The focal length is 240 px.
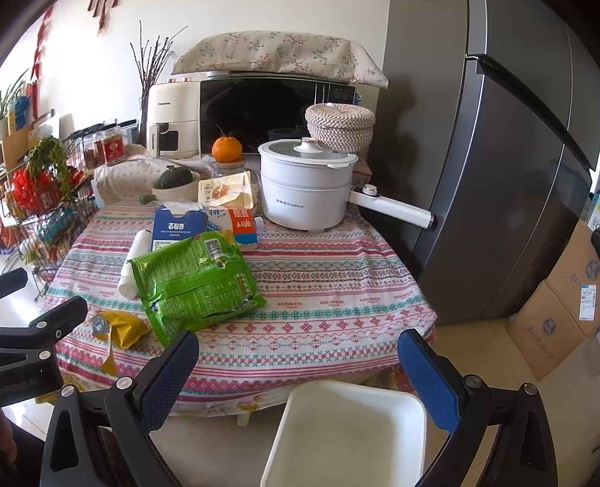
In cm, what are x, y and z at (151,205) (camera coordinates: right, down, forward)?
(-45.7, -12.6, 63.1)

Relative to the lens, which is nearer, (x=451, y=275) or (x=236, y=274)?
(x=236, y=274)

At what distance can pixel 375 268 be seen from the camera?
47.2 cm

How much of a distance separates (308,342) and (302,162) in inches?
12.89

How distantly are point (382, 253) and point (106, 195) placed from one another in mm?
958

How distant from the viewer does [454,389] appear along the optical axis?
0.058 metres

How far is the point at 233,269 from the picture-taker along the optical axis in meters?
0.350

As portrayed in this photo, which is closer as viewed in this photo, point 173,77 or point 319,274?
point 319,274

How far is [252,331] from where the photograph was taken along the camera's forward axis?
1.088 feet

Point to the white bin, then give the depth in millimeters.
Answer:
(346,437), 334 millimeters

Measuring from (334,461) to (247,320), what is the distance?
1.075ft

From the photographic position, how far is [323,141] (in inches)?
20.68

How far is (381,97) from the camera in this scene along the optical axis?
787mm

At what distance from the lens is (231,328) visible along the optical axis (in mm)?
330

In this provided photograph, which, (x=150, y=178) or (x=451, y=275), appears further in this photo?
(x=150, y=178)

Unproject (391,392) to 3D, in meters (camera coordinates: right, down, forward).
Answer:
(0.146, 0.231, 0.303)

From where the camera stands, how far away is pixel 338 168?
0.452 m
